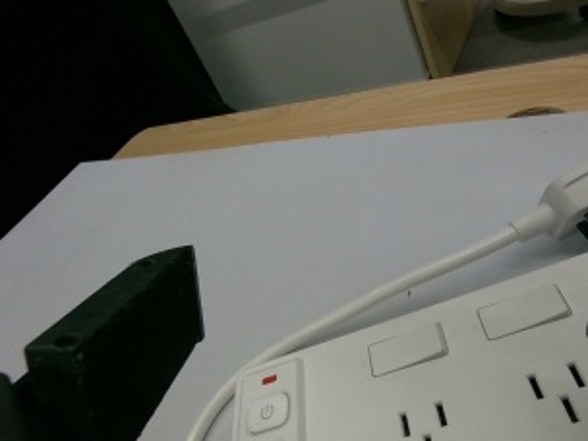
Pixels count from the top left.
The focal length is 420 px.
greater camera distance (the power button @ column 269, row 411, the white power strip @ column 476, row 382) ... The power button
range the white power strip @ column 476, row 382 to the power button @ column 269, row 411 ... 3.1 inches
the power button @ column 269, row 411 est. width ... 0.5 inches
